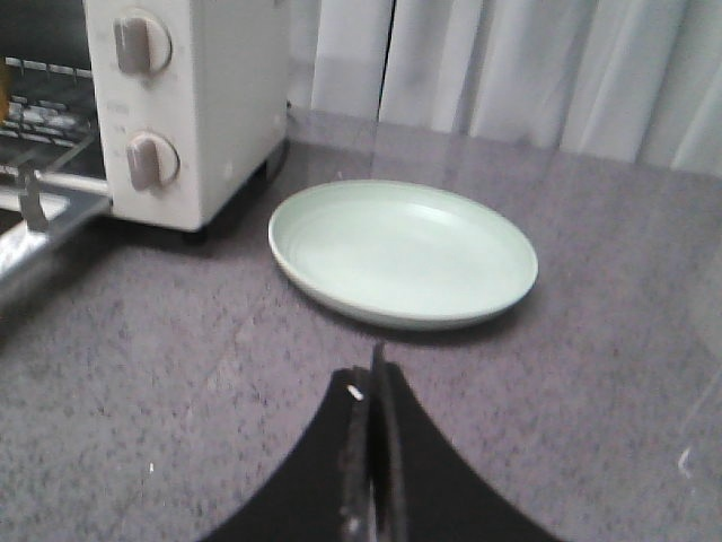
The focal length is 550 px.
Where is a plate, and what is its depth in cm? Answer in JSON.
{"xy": [389, 253], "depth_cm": 42.8}
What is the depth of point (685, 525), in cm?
26.0
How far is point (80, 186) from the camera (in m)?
0.39
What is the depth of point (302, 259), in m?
0.40
